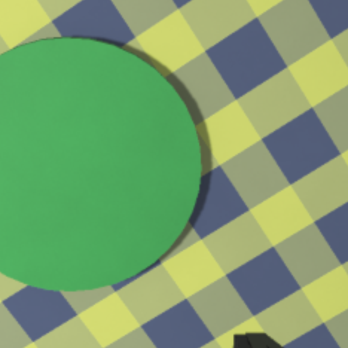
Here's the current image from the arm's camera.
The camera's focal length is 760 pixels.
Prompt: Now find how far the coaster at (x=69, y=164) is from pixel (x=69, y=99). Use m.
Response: About 0.024 m apart.

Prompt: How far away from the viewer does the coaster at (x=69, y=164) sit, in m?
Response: The camera is 0.268 m from the coaster at (x=69, y=164).

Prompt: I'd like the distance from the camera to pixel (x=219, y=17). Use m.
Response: Roughly 0.261 m.

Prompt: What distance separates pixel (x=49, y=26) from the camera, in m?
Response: 0.256 m from the camera.

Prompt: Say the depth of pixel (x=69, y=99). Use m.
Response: Close to 0.261 m.

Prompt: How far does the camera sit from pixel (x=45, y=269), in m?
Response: Maybe 0.280 m.

